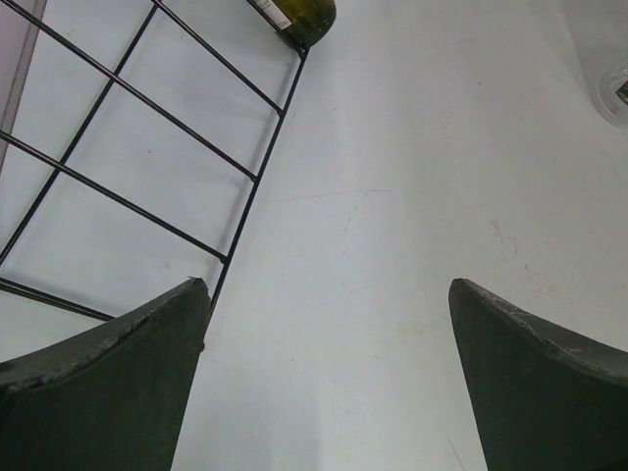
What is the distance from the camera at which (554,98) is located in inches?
19.54

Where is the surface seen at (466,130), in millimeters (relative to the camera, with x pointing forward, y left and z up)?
(472, -174, 119)

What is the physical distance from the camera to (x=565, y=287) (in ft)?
1.322

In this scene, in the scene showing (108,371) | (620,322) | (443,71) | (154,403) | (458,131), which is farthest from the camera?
(443,71)

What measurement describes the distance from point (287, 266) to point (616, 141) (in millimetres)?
411

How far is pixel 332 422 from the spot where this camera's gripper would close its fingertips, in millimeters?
245

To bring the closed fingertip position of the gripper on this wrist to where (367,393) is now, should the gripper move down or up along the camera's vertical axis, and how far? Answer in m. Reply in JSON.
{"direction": "down", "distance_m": 0.119}

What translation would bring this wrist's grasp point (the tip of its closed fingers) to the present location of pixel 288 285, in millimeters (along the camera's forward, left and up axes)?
(246, 27, -28)

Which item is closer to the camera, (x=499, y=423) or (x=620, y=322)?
(x=499, y=423)

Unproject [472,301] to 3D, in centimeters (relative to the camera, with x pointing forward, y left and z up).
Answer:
(12.3, -4.7, -2.0)

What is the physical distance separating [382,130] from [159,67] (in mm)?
266

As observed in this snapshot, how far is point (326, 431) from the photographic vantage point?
13.73 inches

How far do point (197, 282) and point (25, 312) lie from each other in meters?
0.322

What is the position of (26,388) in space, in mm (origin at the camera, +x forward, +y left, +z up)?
(64, 43, -23)

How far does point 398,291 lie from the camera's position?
397 mm

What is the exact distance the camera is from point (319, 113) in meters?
0.474

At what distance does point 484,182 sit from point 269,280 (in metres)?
0.251

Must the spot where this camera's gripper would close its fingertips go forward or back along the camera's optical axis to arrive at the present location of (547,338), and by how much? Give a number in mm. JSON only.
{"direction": "back", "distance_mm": 61}

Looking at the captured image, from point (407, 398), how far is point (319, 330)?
0.096 meters

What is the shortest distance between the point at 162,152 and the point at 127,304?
162 mm

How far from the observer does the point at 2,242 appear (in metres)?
0.403

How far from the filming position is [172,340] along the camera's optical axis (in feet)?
0.387

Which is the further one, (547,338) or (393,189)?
(393,189)

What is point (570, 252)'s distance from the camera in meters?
0.418

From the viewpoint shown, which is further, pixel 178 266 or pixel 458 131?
pixel 458 131

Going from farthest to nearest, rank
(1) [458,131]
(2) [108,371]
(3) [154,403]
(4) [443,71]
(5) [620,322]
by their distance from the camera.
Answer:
(4) [443,71]
(1) [458,131]
(5) [620,322]
(3) [154,403]
(2) [108,371]

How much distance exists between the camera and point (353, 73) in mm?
499
